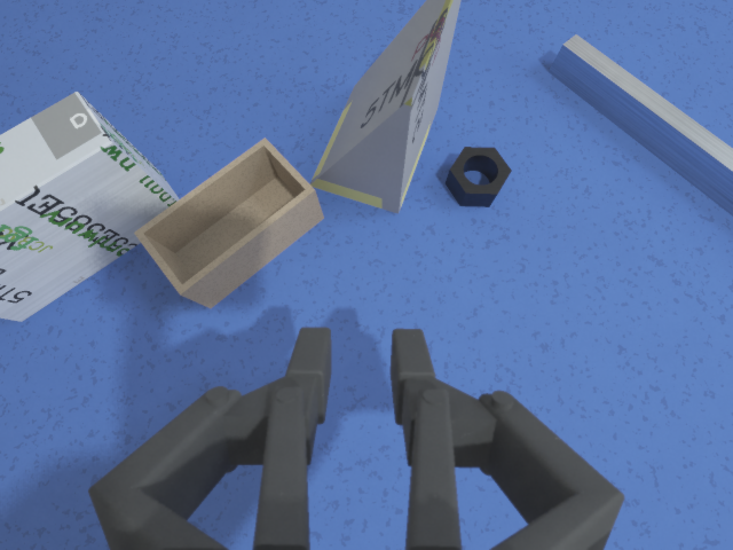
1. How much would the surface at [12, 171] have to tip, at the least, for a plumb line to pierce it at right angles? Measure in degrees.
approximately 0°
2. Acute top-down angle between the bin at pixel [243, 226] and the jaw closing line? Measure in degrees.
approximately 42°
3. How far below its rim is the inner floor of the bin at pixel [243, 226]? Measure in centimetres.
approximately 2.5 centimeters
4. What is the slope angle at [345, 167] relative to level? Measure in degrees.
approximately 90°
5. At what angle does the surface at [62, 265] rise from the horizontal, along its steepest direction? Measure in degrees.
approximately 90°
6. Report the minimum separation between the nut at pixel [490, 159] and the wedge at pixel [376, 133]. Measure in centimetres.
approximately 1.7 centimeters
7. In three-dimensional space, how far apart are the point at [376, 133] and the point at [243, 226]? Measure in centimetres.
approximately 8.7 centimeters
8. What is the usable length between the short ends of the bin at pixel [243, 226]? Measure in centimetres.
approximately 6.4 centimeters
